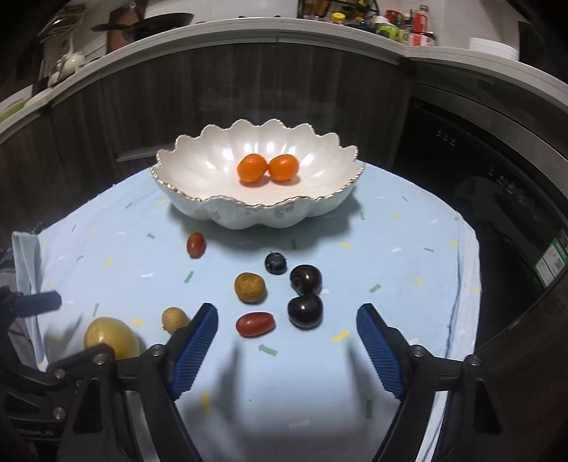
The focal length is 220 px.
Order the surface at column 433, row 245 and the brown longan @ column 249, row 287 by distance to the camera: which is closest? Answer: the brown longan @ column 249, row 287
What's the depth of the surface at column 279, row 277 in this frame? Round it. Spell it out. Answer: twenty-one centimetres
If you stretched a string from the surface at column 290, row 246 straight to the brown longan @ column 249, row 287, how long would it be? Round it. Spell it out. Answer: eight centimetres
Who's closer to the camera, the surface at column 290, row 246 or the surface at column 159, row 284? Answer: the surface at column 159, row 284
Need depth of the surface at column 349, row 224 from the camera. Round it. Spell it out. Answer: twenty-seven centimetres
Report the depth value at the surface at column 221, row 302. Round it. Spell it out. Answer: eighteen centimetres
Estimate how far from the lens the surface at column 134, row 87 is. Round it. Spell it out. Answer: forty-one centimetres
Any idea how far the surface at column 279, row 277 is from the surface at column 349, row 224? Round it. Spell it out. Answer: twelve centimetres
